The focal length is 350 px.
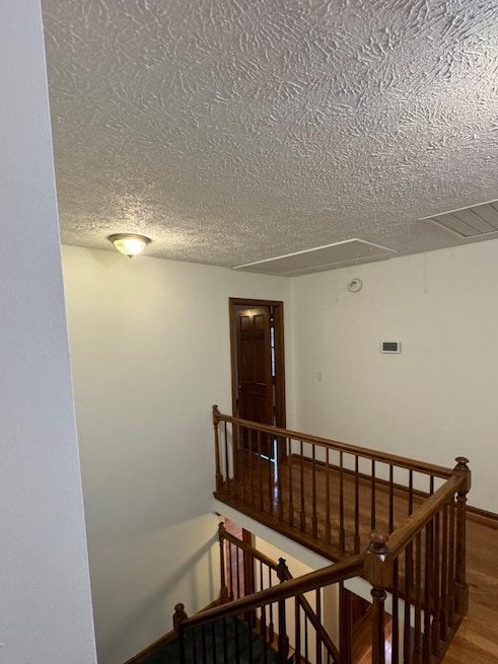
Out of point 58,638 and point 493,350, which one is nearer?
point 58,638

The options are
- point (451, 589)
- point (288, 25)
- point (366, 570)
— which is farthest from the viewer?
point (451, 589)

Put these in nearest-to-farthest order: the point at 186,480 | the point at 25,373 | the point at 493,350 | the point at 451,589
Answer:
the point at 25,373 → the point at 451,589 → the point at 493,350 → the point at 186,480

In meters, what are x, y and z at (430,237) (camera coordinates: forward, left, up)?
(2.79, -1.42, 0.71)

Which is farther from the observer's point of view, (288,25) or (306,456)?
(306,456)

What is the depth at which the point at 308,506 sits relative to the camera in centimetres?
301

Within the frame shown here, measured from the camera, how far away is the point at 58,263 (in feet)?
1.67

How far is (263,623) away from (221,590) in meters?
1.98

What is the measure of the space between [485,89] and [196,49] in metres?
0.89

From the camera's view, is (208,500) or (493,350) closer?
(493,350)

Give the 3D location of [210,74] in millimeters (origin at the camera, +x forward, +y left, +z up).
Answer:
(1063, 107, 714)

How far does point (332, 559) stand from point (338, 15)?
2.80 metres

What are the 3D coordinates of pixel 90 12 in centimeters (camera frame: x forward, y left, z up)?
(88, 36, 72)

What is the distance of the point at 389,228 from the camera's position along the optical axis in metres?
2.56

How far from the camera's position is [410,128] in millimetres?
1353

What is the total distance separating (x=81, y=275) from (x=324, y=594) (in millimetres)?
4403

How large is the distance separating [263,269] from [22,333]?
11.4 feet

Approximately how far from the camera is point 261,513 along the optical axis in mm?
3005

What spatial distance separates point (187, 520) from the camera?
10.8ft

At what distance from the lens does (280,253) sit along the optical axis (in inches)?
125

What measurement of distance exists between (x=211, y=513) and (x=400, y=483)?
193 cm

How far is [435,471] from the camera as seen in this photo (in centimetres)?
182

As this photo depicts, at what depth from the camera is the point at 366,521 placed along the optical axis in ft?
8.66
